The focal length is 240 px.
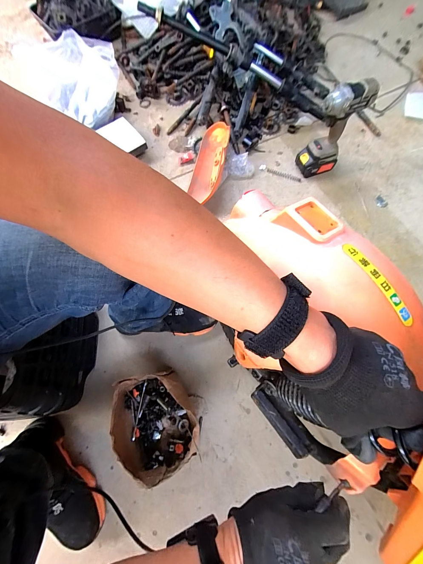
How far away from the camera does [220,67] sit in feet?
2.74

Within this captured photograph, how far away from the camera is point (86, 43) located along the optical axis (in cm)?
83.1

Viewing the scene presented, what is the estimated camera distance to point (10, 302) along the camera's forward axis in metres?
0.27

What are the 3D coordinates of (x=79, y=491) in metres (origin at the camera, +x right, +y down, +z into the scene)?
(-0.269, 0.426, 0.491)

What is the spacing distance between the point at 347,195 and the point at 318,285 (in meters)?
0.68

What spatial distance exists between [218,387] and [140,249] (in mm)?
543

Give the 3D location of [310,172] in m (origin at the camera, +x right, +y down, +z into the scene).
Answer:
(0.322, -0.355, 0.782)

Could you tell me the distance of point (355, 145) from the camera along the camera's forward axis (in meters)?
0.85

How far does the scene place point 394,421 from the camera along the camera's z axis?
0.618ft

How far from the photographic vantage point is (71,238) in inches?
6.44

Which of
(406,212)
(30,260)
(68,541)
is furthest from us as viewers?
(406,212)

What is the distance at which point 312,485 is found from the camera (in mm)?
315

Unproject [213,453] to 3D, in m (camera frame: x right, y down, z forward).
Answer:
(0.005, 0.399, 0.560)

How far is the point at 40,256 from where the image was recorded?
0.21 meters

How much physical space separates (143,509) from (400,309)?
2.131 ft

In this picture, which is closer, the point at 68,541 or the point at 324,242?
the point at 324,242

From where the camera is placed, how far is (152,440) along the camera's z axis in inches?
22.24

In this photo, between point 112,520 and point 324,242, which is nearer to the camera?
point 324,242

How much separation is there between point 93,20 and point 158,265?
146.9 centimetres

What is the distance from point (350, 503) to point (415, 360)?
49.3 centimetres

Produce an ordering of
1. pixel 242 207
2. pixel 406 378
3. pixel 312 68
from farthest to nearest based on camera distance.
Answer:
pixel 312 68 → pixel 242 207 → pixel 406 378

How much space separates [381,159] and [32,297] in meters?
1.03

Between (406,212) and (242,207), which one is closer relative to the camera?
(242,207)
